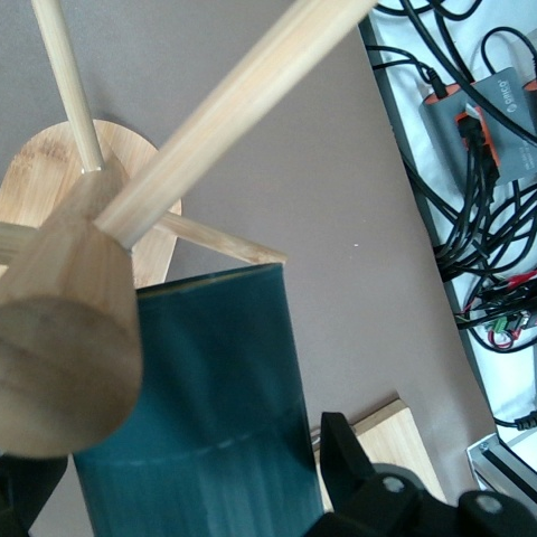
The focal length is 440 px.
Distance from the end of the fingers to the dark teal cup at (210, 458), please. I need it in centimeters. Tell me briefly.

From the fingertips, the distance to the dark teal cup at (210, 458) comes to 5.8 cm.

